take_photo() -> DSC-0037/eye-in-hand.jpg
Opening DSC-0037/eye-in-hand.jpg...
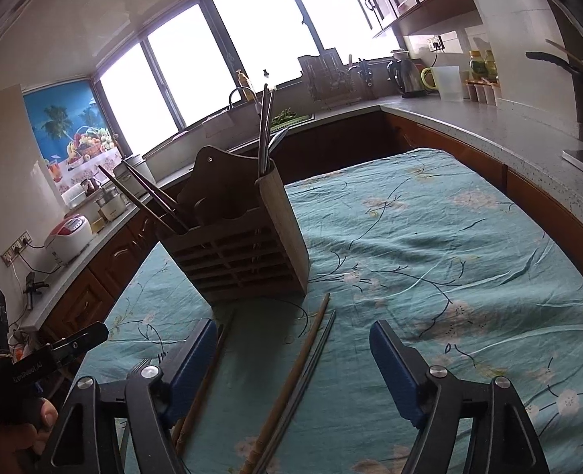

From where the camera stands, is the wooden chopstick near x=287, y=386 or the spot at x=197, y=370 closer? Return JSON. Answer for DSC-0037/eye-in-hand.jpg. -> {"answer": "spot at x=197, y=370"}
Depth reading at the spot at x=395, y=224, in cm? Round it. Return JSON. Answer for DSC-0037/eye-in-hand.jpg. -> {"answer_cm": 30}
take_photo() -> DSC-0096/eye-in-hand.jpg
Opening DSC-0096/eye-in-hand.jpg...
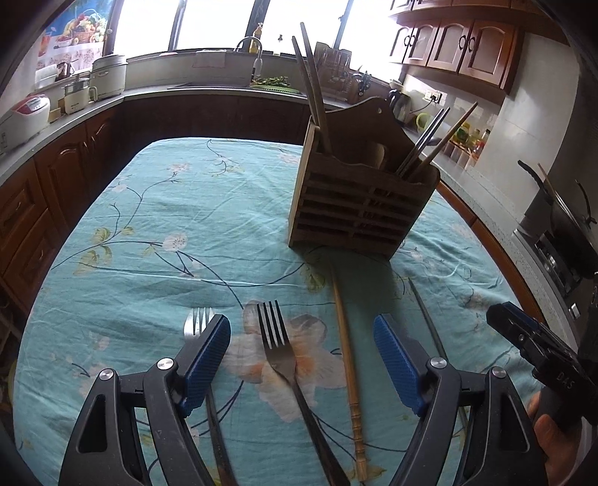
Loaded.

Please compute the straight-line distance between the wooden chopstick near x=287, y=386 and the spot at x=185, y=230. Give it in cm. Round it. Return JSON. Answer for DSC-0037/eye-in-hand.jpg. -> {"answer_cm": 19}
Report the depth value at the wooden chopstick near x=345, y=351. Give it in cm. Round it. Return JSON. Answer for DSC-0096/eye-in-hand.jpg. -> {"answer_cm": 17}
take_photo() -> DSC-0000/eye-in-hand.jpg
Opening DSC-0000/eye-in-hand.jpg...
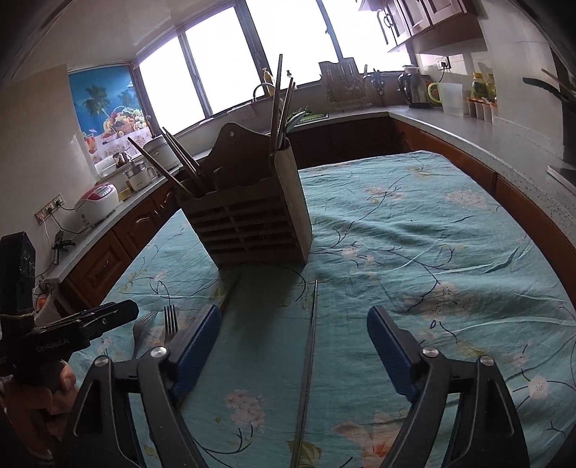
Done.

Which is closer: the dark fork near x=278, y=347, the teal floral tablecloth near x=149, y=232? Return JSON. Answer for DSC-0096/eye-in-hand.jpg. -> {"answer": "dark fork"}
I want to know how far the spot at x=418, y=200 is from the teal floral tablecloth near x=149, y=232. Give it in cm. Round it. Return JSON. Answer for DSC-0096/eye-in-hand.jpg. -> {"answer_cm": 28}
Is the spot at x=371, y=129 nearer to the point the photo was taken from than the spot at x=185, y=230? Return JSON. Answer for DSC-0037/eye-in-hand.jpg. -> {"answer": false}
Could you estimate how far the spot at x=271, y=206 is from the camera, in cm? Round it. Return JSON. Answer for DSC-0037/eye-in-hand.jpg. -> {"answer_cm": 21}
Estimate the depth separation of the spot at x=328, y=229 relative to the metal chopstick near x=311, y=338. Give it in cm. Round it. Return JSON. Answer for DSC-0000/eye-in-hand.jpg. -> {"answer_cm": 12}
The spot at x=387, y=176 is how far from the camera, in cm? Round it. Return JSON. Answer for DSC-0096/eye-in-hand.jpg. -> {"answer_cm": 21}
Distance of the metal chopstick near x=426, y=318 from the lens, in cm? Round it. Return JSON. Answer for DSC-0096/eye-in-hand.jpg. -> {"answer_cm": 21}
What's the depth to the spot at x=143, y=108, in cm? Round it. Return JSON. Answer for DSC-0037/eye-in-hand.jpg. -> {"answer_cm": 156}
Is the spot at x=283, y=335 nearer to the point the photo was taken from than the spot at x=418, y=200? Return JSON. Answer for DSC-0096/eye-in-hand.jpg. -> {"answer": true}
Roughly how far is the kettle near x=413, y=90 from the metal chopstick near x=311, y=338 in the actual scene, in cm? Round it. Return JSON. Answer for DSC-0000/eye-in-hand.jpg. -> {"answer_cm": 130}
